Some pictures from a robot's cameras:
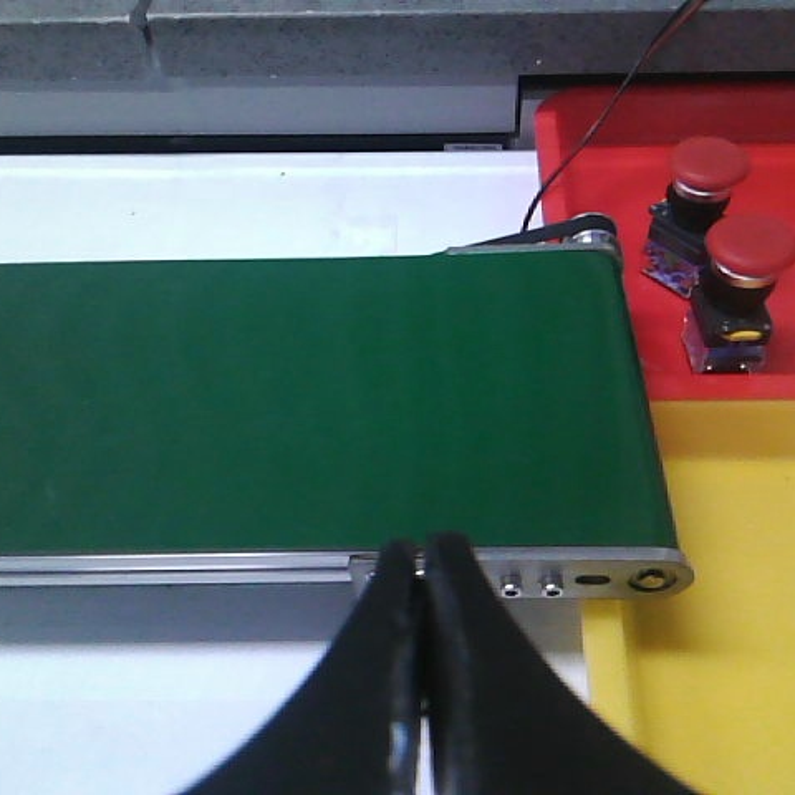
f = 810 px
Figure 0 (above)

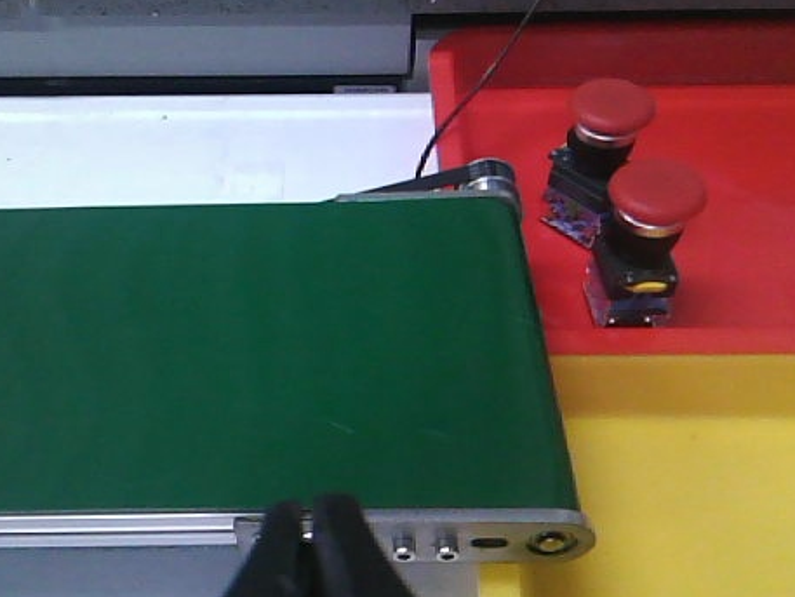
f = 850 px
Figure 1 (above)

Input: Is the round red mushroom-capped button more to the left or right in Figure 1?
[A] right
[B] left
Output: [A] right
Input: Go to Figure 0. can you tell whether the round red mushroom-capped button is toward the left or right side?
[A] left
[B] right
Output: [B] right
